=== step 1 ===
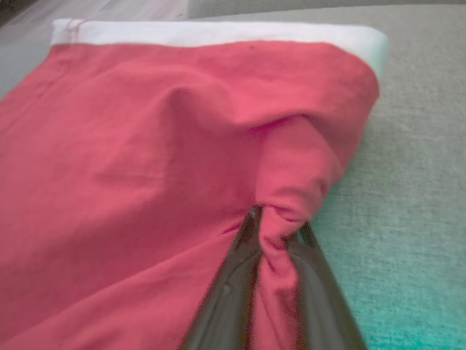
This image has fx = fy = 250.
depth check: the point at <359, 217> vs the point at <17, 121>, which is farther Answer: Farther: the point at <17, 121>
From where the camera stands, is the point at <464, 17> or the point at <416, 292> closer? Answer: The point at <416, 292> is in front.
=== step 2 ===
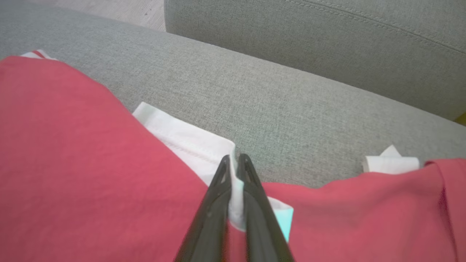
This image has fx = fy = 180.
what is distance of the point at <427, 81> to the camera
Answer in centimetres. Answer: Roughly 24.8 centimetres.
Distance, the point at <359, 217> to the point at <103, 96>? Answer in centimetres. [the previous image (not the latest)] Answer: Somewhere around 11.8 centimetres.
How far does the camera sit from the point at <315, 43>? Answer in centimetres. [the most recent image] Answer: Somewhere near 25.8 centimetres.
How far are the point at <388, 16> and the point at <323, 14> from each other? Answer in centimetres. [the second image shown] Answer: About 8.1 centimetres, straight-line.
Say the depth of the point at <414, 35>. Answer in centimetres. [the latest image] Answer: Its depth is about 22.0 centimetres.
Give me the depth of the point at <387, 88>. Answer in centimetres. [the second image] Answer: I'd say 27.0 centimetres.
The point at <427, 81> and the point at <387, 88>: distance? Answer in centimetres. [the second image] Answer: About 5.2 centimetres apart.
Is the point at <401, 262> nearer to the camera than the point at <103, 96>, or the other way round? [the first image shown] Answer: the point at <401, 262>
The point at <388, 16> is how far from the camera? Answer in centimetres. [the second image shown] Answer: 21.9 centimetres.
